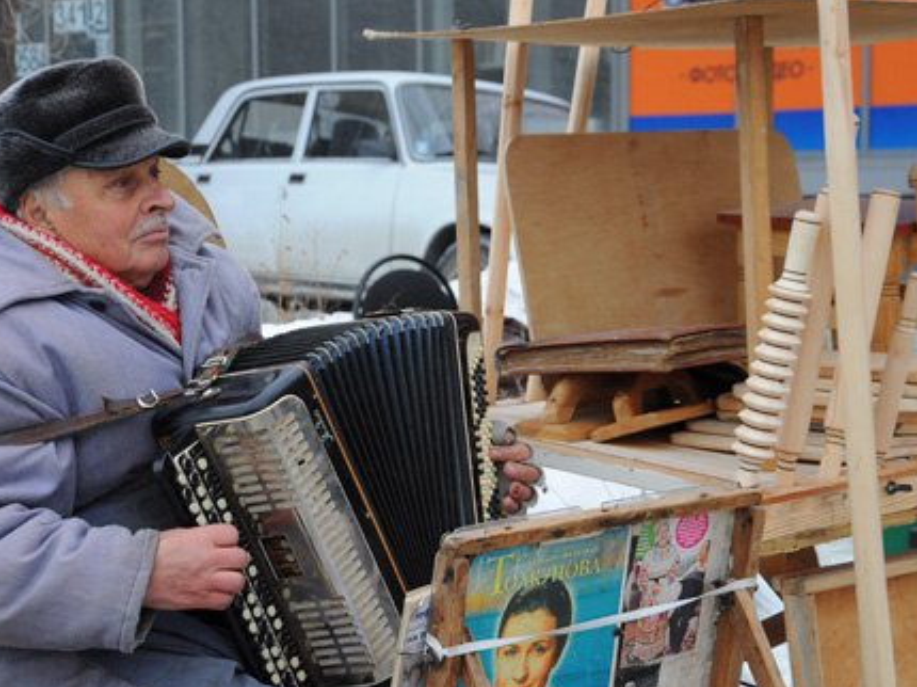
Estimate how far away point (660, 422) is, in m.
2.678
